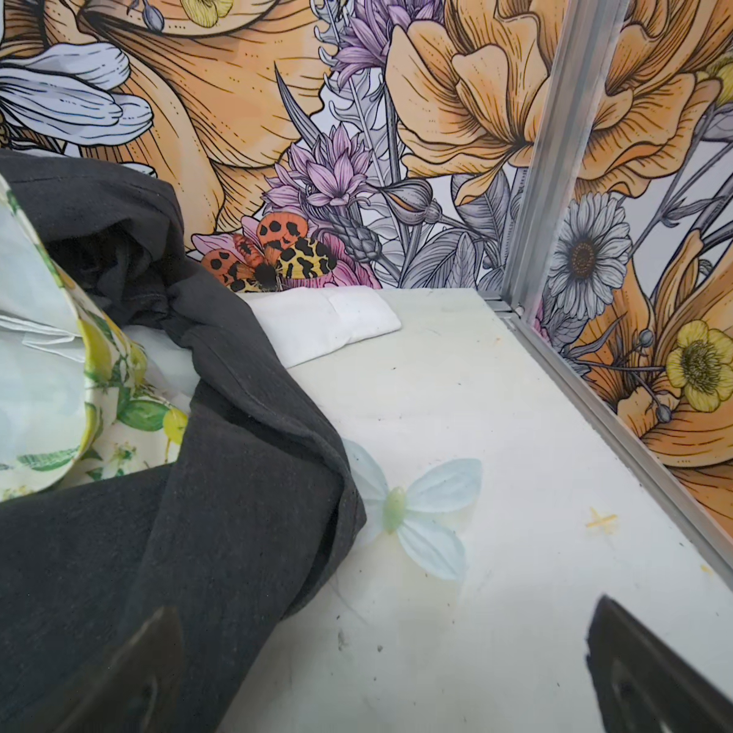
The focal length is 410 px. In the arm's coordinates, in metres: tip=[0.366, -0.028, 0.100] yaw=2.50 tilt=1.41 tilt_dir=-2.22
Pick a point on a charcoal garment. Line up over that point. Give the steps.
Charcoal garment: pixel (223, 444)
Going straight down, the gripper lands: below the image
Gap right in the image ~ -0.065 m
Gap up in the image ~ 0.081 m
Image right, in the arm's axes = (cos(yaw), sin(yaw)) = (cos(2.50), sin(2.50)) = (-0.801, 0.598)
Image up, in the arm's axes = (-sin(yaw), cos(yaw)) = (-0.598, -0.801)
Move = gap right * image right + gap up * image up = -0.065 * (-0.801, 0.598) + 0.081 * (-0.598, -0.801) = (0.004, -0.104) m
Target = tip + move = (0.366, -0.028) + (0.004, -0.104) = (0.370, -0.132) m
Distance to move = sqrt(0.004**2 + (-0.104)**2) = 0.104 m
Lined up before the move (within 0.02 m)? 0.104 >= 0.02, so no
